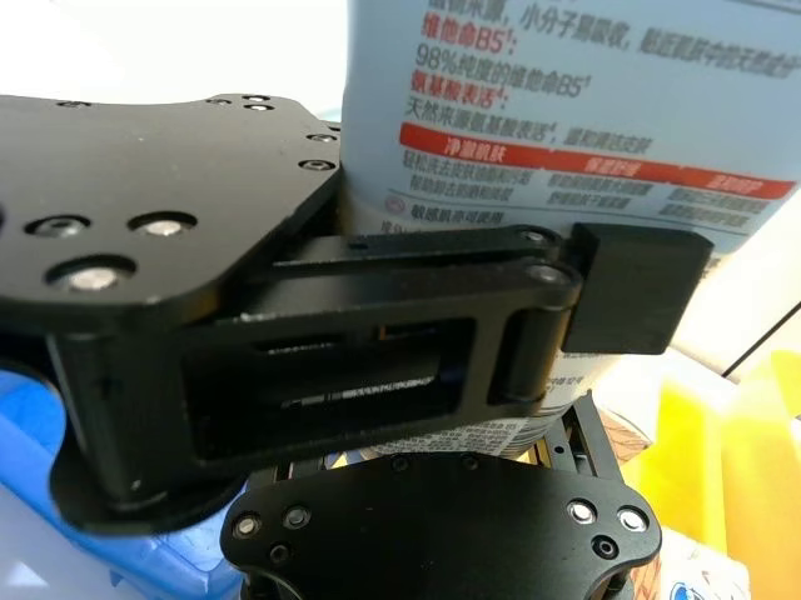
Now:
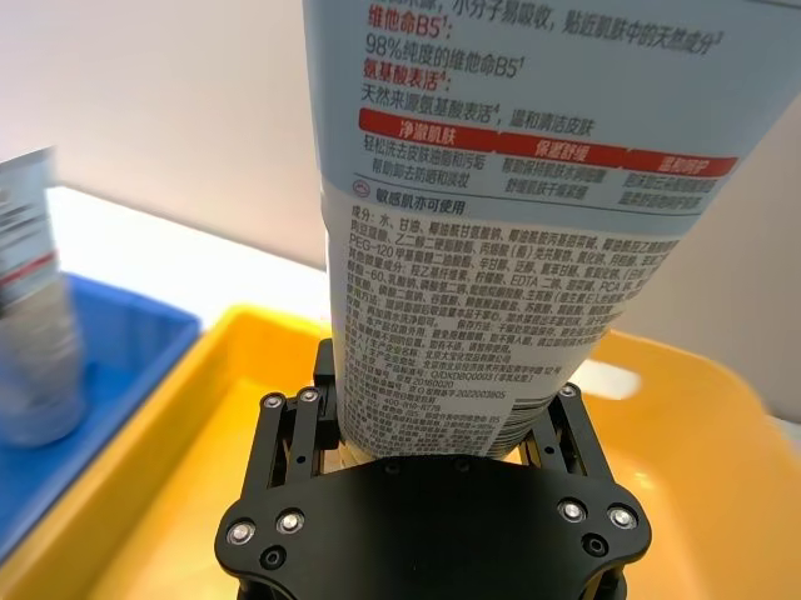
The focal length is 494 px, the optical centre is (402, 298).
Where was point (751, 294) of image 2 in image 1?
out of view
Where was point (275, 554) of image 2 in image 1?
on the gripper
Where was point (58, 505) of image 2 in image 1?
hidden
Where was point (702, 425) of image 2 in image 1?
out of view
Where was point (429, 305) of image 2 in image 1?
moved
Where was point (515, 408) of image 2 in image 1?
on the gripper
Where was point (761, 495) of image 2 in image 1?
out of view
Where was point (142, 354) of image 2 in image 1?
hidden
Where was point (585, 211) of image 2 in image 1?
moved
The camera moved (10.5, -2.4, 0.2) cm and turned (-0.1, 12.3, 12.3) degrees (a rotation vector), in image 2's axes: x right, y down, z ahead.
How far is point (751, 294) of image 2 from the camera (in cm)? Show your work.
Same point in image 1: out of view, so can't triangulate
Depth ≈ 40.9 cm
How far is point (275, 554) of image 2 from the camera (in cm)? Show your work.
Same point in image 1: it moves with the camera, so can't triangulate
Depth ≈ 10.3 cm
